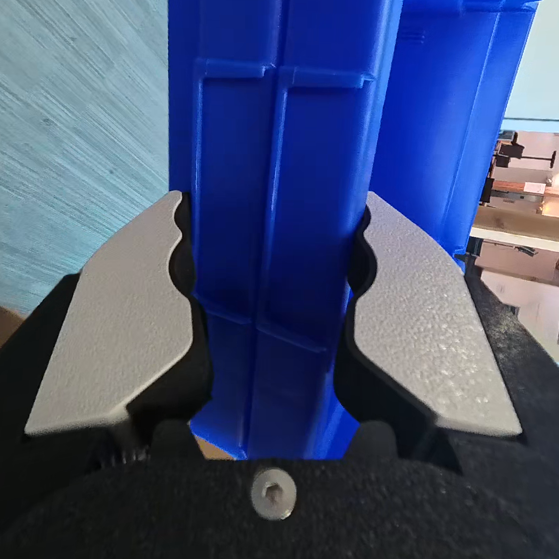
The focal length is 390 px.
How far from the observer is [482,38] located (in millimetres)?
265

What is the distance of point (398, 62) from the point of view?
0.975 ft

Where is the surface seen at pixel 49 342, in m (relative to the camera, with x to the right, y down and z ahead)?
(-0.044, 0.011, 0.076)

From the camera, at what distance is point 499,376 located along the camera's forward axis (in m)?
0.072

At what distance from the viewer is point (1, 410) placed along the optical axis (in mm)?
66

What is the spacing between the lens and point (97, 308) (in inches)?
3.26

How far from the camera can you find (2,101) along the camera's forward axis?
41.35 inches

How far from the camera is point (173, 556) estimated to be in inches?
1.94

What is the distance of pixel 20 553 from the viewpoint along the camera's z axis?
4.9 cm

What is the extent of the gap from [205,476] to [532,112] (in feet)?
6.045

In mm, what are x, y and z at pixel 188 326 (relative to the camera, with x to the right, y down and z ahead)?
(-18, 8, 80)

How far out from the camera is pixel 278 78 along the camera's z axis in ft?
0.306

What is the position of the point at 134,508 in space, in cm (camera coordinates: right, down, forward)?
(-1.8, 2.7, 5.3)
